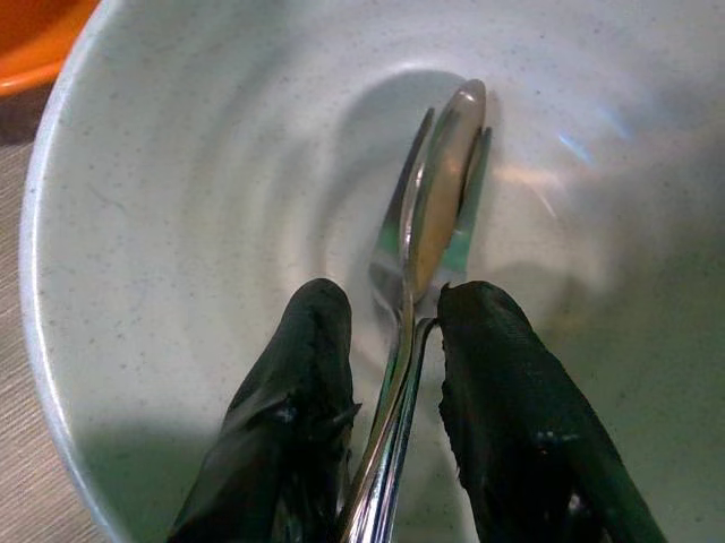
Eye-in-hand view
So how far away from us is the fork @ 391,242 in this picture?

5.0 in

What's the straight distance from the spoon @ 436,187 over to the fork @ 391,242?

0.8 in

Guess how far the spoon @ 436,187 is from the lens.

5.0 in

The spot at pixel 185,270: more than 3.5 in from the lens or not? Answer yes or no.

yes

Depth estimate for the spot at pixel 607,233, please.

4.9 in

